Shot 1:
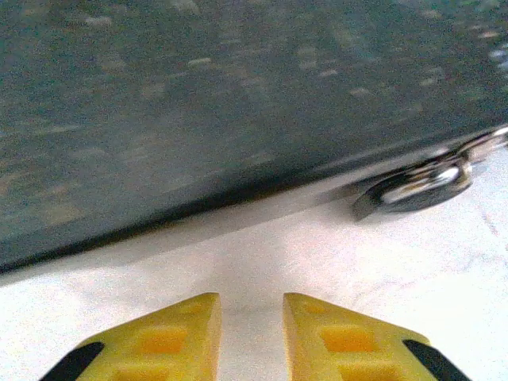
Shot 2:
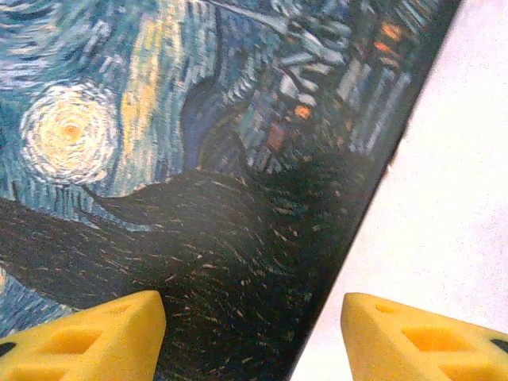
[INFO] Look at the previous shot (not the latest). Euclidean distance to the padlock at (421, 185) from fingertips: 2 in.
